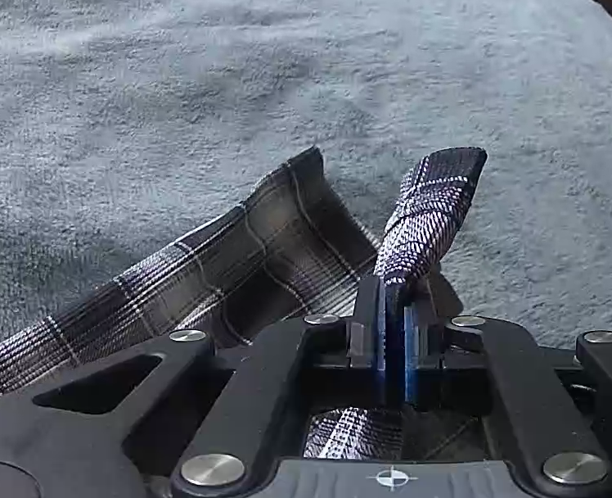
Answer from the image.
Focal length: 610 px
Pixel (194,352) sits 9.6 centimeters from the camera.
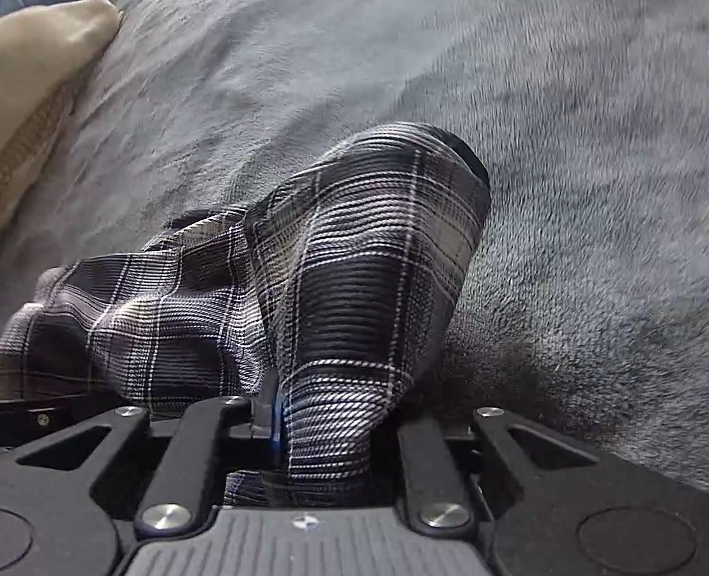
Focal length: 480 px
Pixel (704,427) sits 13.8 centimeters from the camera.
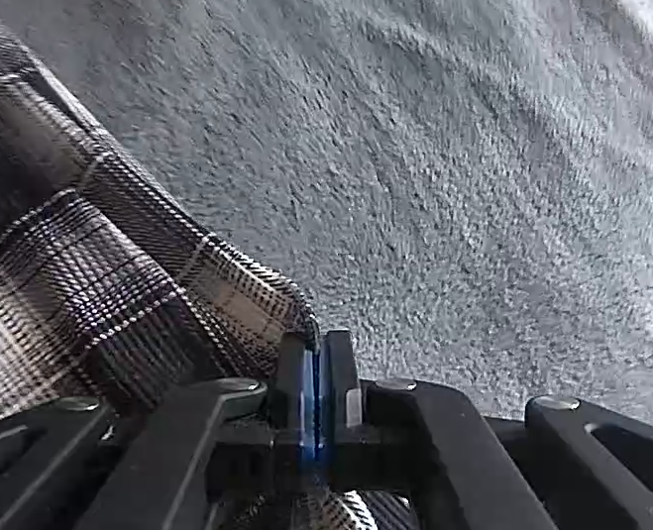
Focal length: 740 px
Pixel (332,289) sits 20.1 centimeters from the camera.
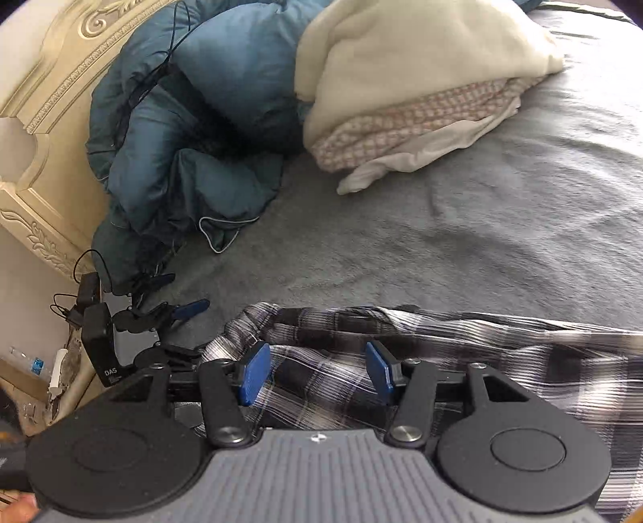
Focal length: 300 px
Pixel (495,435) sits 5.3 centimeters from the camera.
